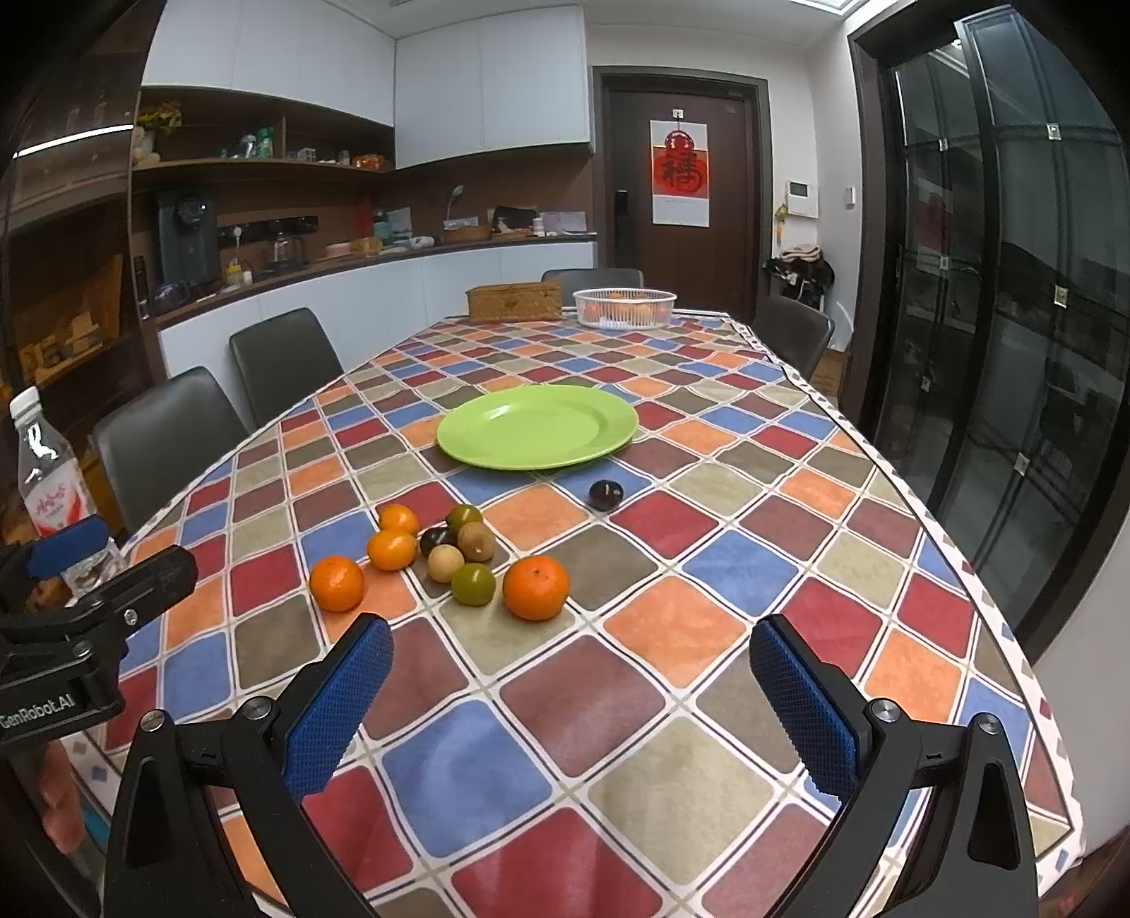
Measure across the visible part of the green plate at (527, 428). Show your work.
Actual size: about 22.0 cm
Opposite edges: (437, 436), (637, 418)
Size in the image = sqrt((637 - 437)^2 + (436 - 418)^2) = 201 px
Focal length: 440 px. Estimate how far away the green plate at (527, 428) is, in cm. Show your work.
Depth = focal length * actual size / size in the image = 440 * 22.0 / 201 = 48.2 cm
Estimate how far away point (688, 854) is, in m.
0.135
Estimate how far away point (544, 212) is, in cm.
201.5
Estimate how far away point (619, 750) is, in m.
0.185
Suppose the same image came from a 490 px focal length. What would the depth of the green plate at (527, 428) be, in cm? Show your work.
Depth = focal length * actual size / size in the image = 490 * 22.0 / 201 = 53.6 cm
